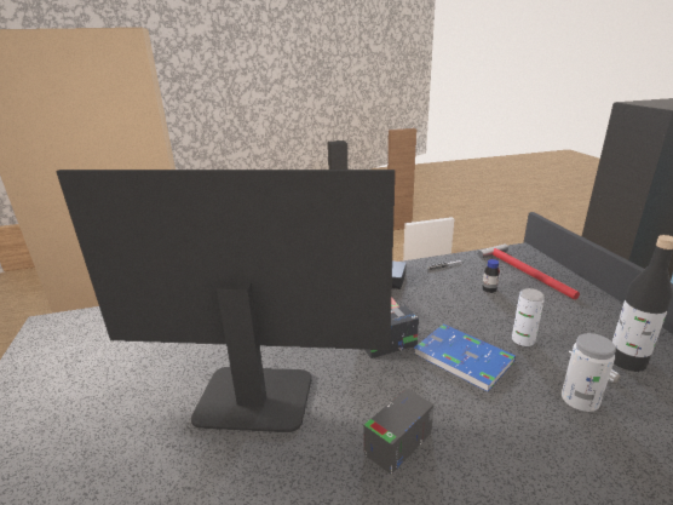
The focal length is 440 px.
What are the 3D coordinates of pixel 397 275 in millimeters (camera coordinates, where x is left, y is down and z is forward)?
(-180, 68, 1284)

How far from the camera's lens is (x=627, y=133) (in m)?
2.262

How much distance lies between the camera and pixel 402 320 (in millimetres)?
1009

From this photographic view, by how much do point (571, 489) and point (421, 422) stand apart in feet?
0.840

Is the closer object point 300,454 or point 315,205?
point 315,205

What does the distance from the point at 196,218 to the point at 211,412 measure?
39.3 cm

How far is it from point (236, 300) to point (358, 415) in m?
0.333

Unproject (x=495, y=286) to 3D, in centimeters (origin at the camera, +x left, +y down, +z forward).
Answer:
(-45.7, 9.8, 124.9)

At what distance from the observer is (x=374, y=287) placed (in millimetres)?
761

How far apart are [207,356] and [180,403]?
151 millimetres

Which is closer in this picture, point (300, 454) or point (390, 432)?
point (390, 432)

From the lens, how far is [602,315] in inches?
44.70

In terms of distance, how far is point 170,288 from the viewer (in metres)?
0.805

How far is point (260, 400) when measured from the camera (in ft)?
2.846

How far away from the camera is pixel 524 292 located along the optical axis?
3.272 feet

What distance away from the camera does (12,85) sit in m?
1.648

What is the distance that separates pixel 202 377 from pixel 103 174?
0.482 meters

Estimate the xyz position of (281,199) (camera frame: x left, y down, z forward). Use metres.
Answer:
(0.088, -0.086, 0.708)

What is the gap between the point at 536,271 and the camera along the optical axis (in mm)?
1310

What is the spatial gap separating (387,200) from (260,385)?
0.440m
